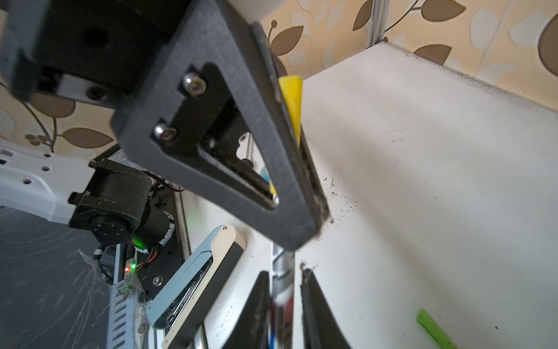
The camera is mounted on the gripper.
Q1. Where along the depth axis is the point at (393,124), counting from the camera (centimeters)? Digits only.
A1. 42.1

Q2. Where along the depth axis is the point at (139,165), counting from the camera (centimeters)? Digits only.
A2. 7.6

Q3. Where along the depth axis is the point at (428,140), counting from the camera (centimeters)? Digits only.
A3. 38.4

